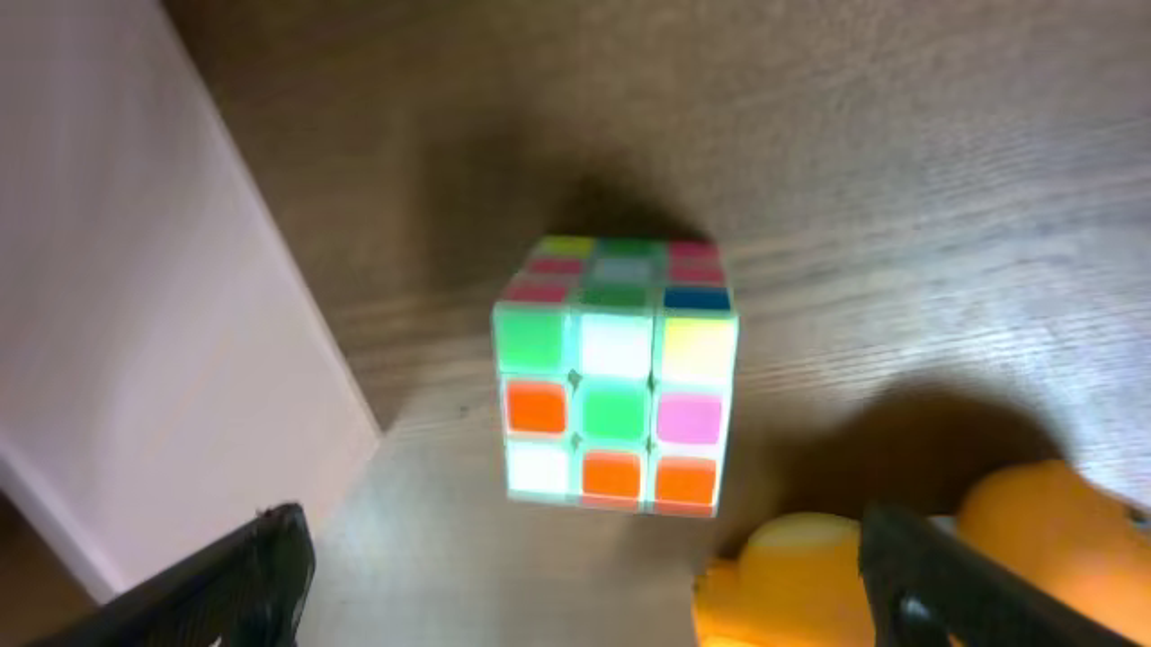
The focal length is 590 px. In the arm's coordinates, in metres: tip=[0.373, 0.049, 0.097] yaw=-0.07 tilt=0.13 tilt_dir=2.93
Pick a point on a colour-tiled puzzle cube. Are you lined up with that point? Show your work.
Colour-tiled puzzle cube: at (614, 313)
Going straight down, the gripper lands at: (598, 382)
Offset right in the picture ≈ 0.003 m
Offset up in the picture ≈ 0.017 m
Picture right, in the arm's axes = (cos(yaw), sin(yaw)) = (cos(-0.07), sin(-0.07)) = (0.998, -0.070)
Picture up, in the arm's axes = (-sin(yaw), cos(yaw)) = (0.070, 0.998)
Move = offset right × picture right + offset up × picture up = 0.003 × (0.998, -0.070) + 0.017 × (0.070, 0.998) = (0.004, 0.017) m
Target = tip + move = (0.373, 0.049) + (0.004, 0.017) = (0.377, 0.066) m
Distance to move = √(0.004² + 0.017²) = 0.017 m
Lined up (within 0.02 m)? 0.017 < 0.02, so yes
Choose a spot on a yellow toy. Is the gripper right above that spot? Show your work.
Yellow toy: at (781, 599)
Going straight down, the gripper lands at: (598, 382)
Offset right in the picture ≈ 0.056 m
Offset up in the picture ≈ -0.079 m
Picture right, in the arm's axes = (cos(yaw), sin(yaw)) = (cos(-0.07), sin(-0.07)) = (0.998, -0.070)
Picture up, in the arm's axes = (-sin(yaw), cos(yaw)) = (0.070, 0.998)
Move = offset right × picture right + offset up × picture up = 0.056 × (0.998, -0.070) + (-0.079) × (0.070, 0.998) = (0.050, -0.083) m
Target = tip + move = (0.373, 0.049) + (0.050, -0.083) = (0.423, -0.034) m
Distance to move = √(0.050² + (-0.083)²) = 0.097 m
Lined up (within 0.02 m)? 0.097 ≥ 0.02, so no
